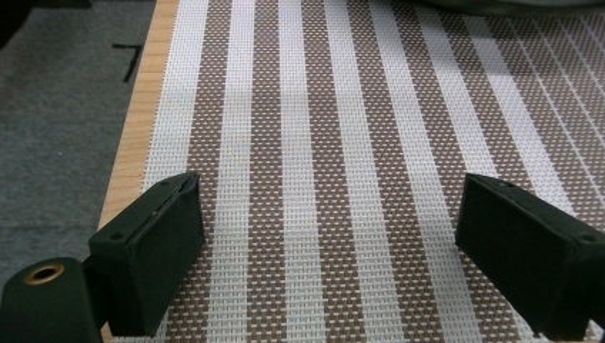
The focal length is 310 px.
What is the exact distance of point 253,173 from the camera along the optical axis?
11.0cm

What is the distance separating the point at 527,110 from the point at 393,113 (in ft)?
0.185

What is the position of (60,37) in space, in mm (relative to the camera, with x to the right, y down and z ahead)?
(-803, -444, 1019)

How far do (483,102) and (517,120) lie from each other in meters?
0.015

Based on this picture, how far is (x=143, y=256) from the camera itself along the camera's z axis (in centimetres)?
6.1

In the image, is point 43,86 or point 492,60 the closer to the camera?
point 492,60

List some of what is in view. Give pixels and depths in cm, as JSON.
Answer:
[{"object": "striped woven placemat", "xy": [343, 143], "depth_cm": 11.7}]

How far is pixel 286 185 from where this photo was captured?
0.356 feet

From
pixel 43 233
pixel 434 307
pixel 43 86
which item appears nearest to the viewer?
pixel 434 307

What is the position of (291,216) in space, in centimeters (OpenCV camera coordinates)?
(-0.4, 1.5, 10.4)

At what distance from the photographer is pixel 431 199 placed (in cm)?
10.8

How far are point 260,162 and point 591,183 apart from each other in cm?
12.1

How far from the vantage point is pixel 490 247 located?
0.077 meters

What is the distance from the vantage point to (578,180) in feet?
0.370

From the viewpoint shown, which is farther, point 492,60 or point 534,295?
point 492,60

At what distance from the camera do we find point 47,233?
2.397 ft

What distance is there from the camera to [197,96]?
124mm

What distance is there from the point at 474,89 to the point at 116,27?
1243mm
